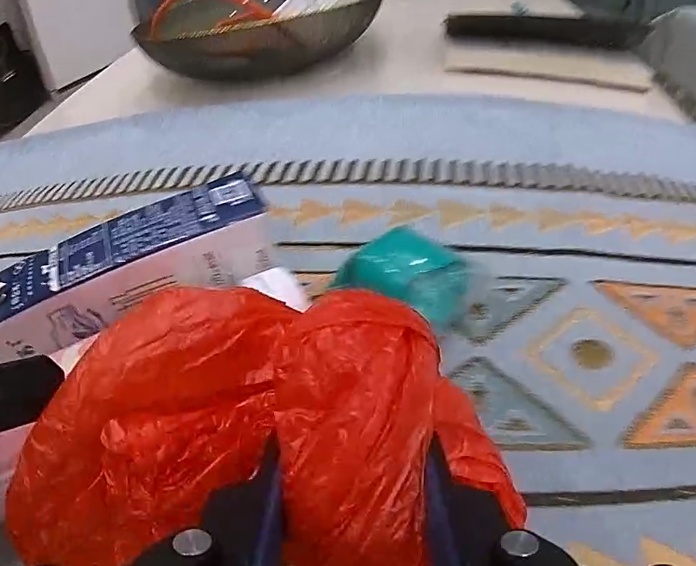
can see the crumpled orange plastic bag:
1.
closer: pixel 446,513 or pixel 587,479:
Pixel 446,513.
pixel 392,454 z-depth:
9.9 centimeters.
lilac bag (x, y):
No lilac bag visible.
